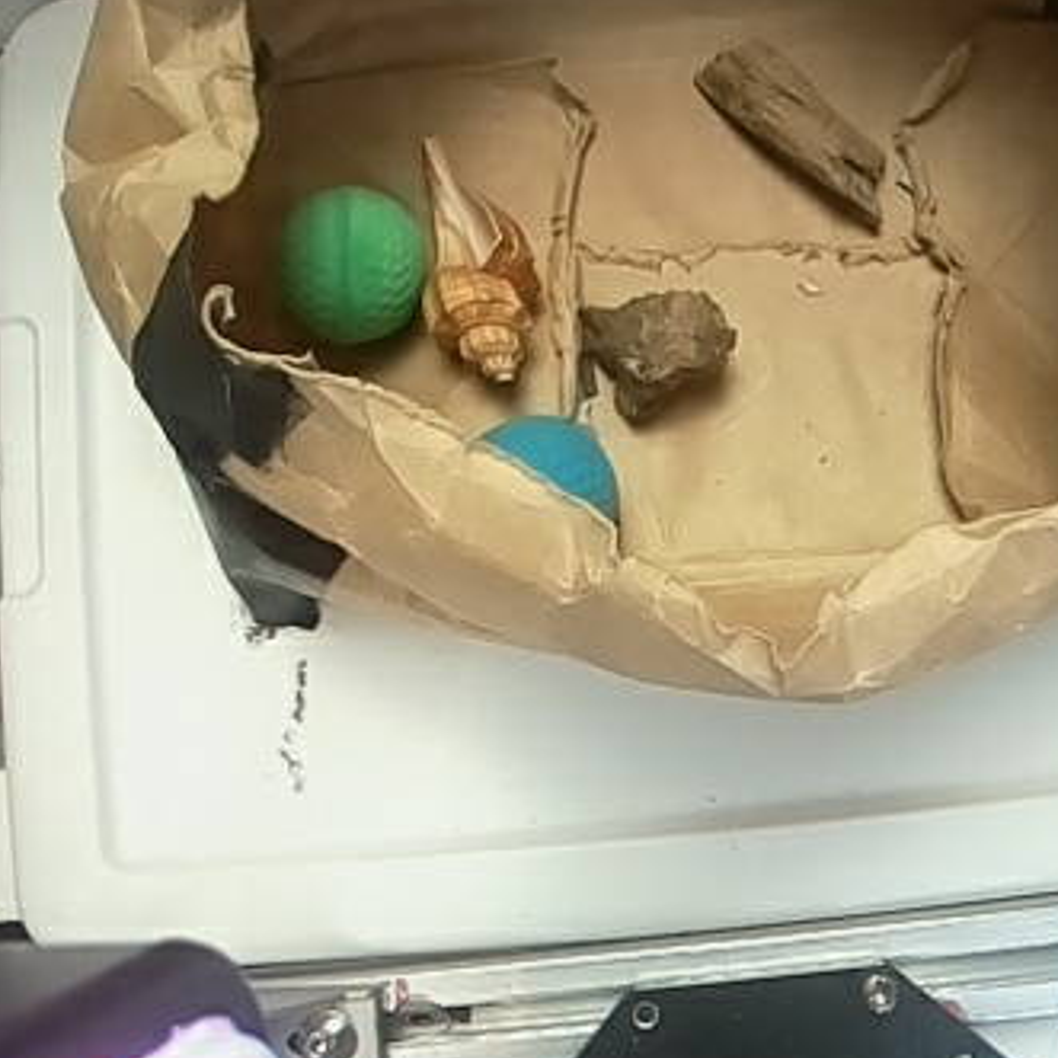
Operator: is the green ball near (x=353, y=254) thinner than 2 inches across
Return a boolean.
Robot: True
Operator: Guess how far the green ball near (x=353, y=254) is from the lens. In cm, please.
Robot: 26.8
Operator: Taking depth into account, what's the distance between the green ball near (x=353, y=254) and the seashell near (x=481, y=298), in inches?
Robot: 1.4
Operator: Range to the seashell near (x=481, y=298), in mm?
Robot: 269
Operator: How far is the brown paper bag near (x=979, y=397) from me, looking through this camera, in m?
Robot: 0.294
